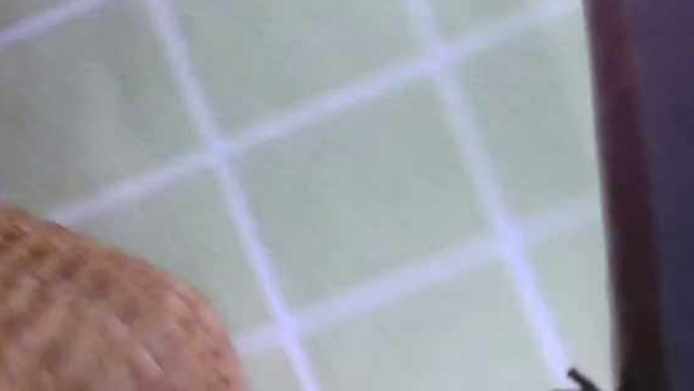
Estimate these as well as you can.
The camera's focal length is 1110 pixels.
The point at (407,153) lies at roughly 22.0 cm from the camera.
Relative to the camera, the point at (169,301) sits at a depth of 21.8 cm.
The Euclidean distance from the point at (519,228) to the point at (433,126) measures 2.6 cm.
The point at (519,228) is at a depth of 21.6 cm.
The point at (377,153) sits 22.1 cm from the camera.
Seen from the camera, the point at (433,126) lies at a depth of 21.9 cm.
